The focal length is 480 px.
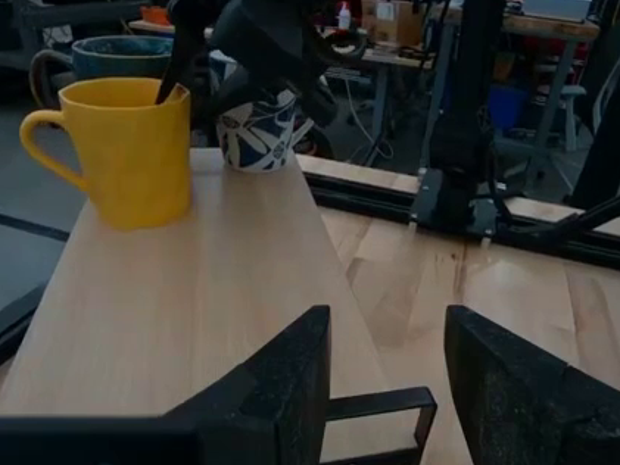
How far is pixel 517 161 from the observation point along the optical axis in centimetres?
292.4

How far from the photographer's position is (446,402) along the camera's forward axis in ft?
1.390

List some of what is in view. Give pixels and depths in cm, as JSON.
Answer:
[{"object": "blue-patterned white mug", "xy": [258, 131], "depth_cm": 46.3}]

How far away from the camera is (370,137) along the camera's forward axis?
3361 mm

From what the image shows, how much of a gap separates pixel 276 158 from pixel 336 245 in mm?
202

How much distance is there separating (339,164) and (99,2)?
3.527 metres

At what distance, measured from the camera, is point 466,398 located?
3.51 inches

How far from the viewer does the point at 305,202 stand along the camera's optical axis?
43.7 centimetres

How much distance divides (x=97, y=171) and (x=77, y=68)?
11.5cm

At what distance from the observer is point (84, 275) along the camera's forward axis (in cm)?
32.6

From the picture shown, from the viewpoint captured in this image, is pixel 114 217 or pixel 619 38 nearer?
pixel 114 217

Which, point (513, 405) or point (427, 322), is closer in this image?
point (513, 405)

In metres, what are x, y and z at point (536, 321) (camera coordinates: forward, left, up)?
(0.528, -0.263, -0.103)

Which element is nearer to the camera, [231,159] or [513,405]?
[513,405]

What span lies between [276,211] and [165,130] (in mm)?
111

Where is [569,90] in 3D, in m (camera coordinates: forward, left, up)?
(2.619, -1.482, 0.813)

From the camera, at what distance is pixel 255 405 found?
0.063 metres

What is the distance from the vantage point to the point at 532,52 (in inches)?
112.32
